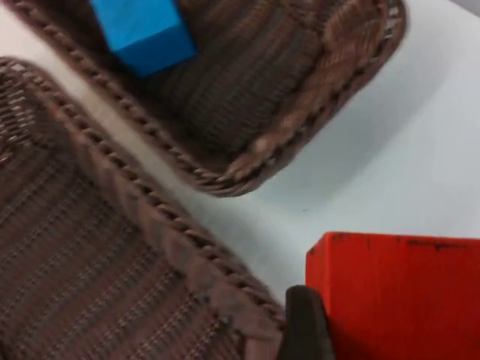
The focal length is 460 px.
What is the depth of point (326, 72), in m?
0.34
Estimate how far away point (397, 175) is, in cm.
34.7
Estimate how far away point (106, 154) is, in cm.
29.2
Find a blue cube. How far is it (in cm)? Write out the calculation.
Position in the image: (145, 31)
Endpoints: (107, 42), (178, 12)
Apparent size = √((178 − 107)² + (42 − 12)²) = 77 px
Real size ≈ 5.1 cm
Depth = focal length × real size ÷ apparent size = 460 × 5.1 ÷ 77 = 30.5 cm
